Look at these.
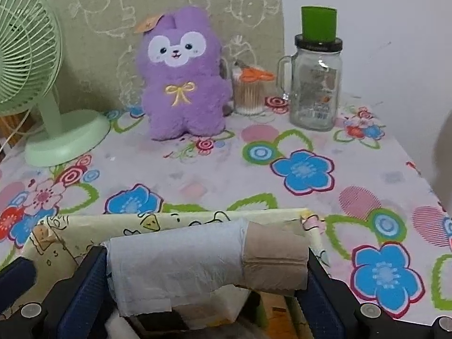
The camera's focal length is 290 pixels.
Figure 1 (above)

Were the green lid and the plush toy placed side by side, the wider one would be the plush toy.
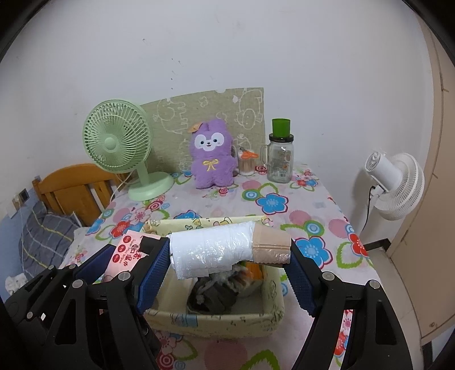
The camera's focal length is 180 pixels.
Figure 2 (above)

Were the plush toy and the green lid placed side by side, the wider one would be the plush toy.
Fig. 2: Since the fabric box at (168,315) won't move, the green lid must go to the left in the image to meet it.
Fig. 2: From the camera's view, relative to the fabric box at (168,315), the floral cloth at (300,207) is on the right.
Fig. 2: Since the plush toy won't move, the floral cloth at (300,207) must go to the left in the image to meet it.
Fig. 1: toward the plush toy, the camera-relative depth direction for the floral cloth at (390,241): farther
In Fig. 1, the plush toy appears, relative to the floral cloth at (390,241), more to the left.
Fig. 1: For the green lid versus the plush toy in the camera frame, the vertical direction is up.
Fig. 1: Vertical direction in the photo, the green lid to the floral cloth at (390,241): down.
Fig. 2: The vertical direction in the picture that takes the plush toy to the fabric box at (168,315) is down.
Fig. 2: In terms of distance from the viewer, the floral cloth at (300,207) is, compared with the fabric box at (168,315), farther.
